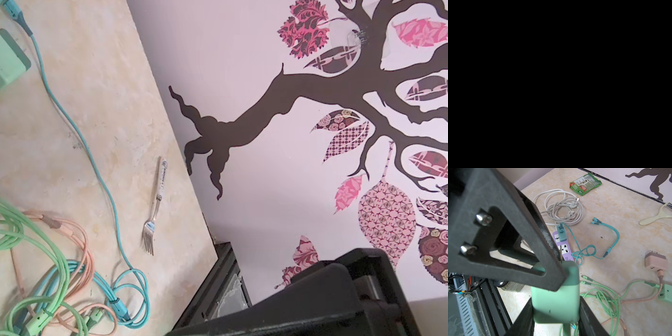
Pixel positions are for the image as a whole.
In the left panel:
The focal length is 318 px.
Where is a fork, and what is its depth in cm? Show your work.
Position in the image: (154, 205)
Endpoints: (146, 251), (162, 157)
Span in pixels = √((162 - 146)² + (251 - 157)²) = 95 px
Actual span ≈ 16.7 cm
Distance = focal length · actual span / span in pixels = 318 · 16.7 / 95 = 55.9 cm
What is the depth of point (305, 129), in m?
0.604
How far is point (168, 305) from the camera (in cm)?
50.8
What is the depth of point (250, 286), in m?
0.772
